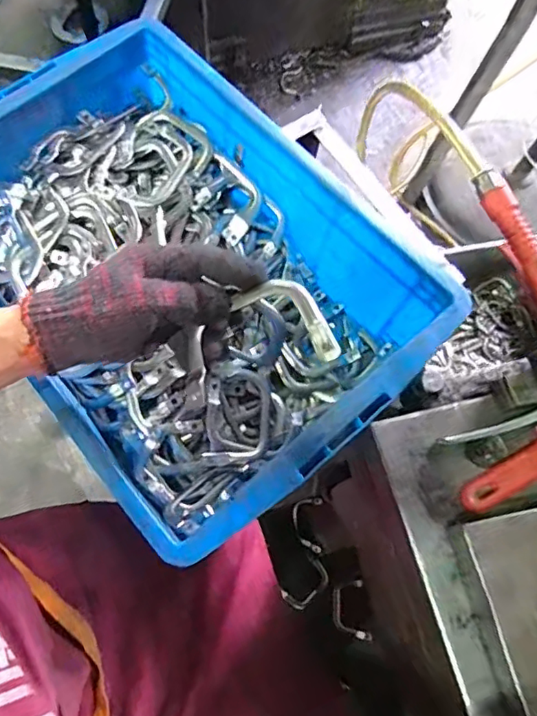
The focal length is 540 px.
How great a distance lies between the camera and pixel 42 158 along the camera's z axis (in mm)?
586

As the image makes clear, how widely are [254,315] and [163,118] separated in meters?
0.246

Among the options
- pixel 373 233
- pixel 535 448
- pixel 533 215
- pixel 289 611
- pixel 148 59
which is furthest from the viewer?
pixel 533 215

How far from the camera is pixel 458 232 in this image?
1.556 meters

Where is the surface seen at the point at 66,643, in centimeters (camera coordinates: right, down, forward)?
(-17.3, 24.2, 43.7)

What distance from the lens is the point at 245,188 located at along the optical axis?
60.7 cm

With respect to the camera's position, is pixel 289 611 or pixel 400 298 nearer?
pixel 400 298

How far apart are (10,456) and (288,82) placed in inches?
53.79

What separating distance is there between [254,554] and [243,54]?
139.5 centimetres

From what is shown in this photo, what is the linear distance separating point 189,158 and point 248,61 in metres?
1.188

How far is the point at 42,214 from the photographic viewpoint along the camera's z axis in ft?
1.830

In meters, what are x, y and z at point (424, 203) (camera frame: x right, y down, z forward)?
(0.418, -0.427, 1.550)

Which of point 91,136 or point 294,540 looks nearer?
point 91,136

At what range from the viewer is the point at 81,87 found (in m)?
0.577

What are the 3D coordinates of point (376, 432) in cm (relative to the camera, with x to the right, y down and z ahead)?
(8.2, 5.9, 44.2)

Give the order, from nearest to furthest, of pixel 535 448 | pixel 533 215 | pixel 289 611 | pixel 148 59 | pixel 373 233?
pixel 535 448 → pixel 373 233 → pixel 148 59 → pixel 289 611 → pixel 533 215

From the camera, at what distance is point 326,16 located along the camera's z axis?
154.5 cm

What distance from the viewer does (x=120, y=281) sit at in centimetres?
35.8

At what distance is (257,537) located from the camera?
701mm

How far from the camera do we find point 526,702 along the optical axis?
0.367m

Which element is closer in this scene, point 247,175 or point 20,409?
point 247,175

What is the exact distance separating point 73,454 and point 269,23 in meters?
1.254

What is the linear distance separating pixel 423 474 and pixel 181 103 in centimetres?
49.1
